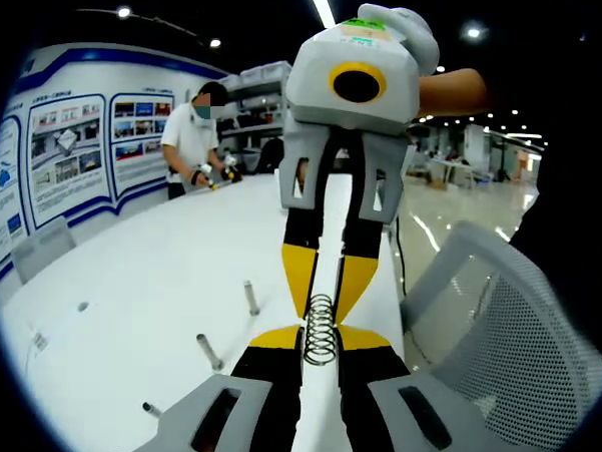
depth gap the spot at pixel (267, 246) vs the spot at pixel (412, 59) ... 0.4 metres
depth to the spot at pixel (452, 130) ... 4.4 metres
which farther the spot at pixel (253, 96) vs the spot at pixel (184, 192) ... the spot at pixel (253, 96)
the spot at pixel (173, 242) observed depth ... 0.6 metres
